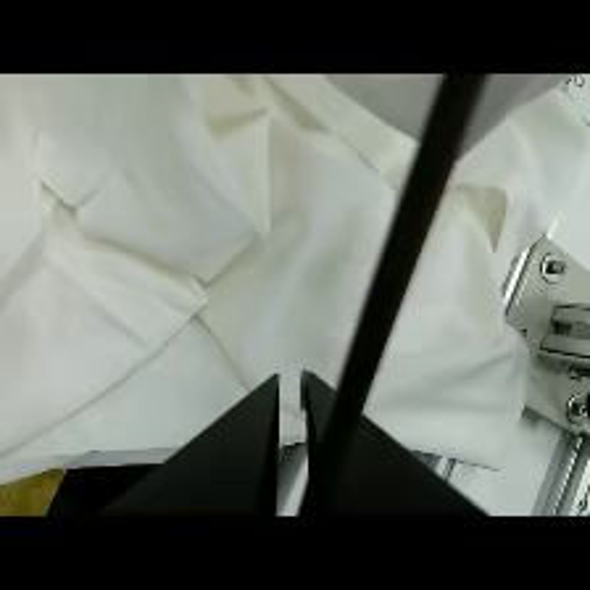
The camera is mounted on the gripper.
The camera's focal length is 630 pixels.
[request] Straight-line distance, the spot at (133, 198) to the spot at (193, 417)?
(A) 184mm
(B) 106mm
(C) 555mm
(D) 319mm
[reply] B
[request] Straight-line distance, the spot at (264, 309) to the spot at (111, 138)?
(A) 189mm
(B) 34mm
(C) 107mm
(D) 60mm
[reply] C
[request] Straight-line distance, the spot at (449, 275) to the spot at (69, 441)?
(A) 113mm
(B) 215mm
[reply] B
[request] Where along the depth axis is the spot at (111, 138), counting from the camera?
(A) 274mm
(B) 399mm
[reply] A
